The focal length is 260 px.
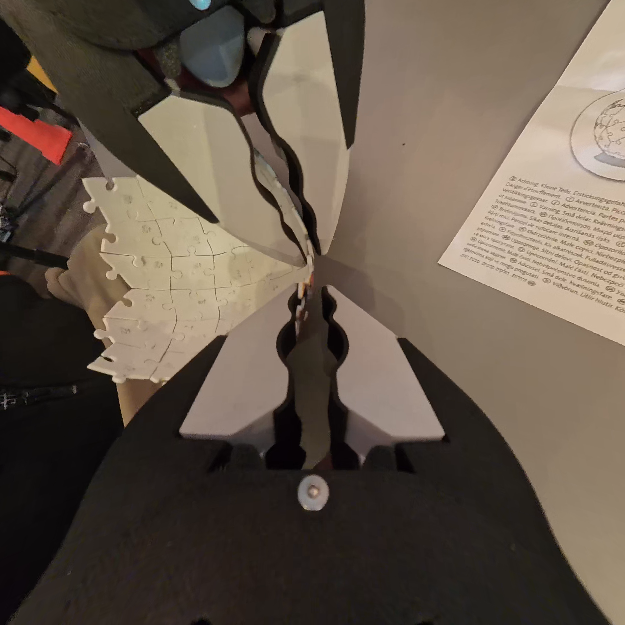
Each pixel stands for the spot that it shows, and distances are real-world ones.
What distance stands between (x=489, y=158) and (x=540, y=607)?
0.17 m

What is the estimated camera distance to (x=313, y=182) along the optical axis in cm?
11.2

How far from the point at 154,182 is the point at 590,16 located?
0.732ft

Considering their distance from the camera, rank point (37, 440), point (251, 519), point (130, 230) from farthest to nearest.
point (37, 440)
point (130, 230)
point (251, 519)

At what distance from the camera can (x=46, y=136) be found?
6.727ft

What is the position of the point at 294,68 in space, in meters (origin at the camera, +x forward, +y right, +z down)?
(0.085, -0.006, -0.079)

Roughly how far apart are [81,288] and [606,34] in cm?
44.4

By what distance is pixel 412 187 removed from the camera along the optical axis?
15.9 centimetres

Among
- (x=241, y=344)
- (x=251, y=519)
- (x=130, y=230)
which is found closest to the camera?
(x=251, y=519)

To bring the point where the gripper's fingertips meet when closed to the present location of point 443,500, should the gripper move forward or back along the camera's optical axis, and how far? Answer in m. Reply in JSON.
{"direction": "back", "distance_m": 0.104}

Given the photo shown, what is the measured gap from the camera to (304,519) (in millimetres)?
46

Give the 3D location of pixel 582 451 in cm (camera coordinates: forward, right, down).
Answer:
(10.9, 11.3, 5.8)

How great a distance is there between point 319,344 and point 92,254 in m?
0.31

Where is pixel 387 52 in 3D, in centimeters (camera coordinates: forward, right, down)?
(18.0, 5.1, -17.8)

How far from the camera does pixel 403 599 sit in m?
0.04

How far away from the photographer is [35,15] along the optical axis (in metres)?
0.06

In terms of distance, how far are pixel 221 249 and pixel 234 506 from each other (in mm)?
154

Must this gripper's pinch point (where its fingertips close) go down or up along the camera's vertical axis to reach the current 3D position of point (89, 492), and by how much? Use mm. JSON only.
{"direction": "down", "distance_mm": 51}

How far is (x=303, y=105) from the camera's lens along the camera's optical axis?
92mm

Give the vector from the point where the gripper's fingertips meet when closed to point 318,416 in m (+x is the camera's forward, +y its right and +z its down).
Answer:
(0.009, 0.003, 0.079)

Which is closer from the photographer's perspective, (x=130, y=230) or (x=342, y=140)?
(x=342, y=140)

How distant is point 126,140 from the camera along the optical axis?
8.2cm

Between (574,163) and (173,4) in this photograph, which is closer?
(173,4)

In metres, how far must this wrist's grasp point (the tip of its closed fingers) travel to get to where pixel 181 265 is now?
0.09

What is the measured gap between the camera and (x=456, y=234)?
14.4 centimetres

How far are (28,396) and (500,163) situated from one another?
33.3 centimetres

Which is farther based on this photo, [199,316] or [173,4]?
[199,316]
